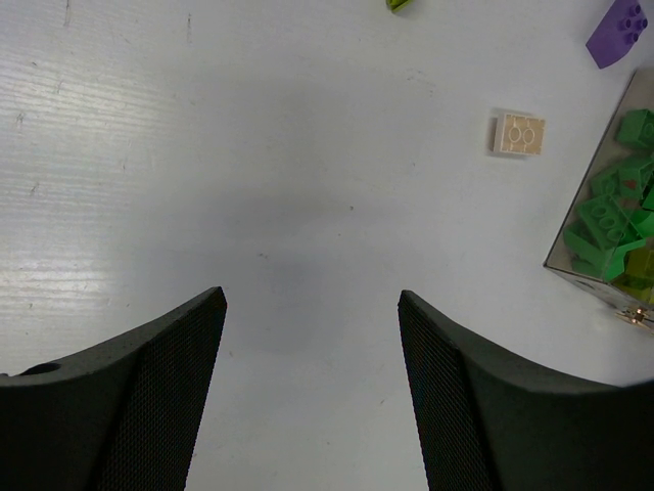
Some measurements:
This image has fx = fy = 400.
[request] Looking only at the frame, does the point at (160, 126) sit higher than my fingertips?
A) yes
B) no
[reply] A)
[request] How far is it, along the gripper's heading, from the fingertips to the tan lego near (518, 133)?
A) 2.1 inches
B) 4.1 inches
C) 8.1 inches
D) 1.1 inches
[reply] C)
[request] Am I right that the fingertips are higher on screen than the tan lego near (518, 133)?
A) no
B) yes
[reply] A)
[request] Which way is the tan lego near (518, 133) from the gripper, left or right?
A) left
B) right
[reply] B)
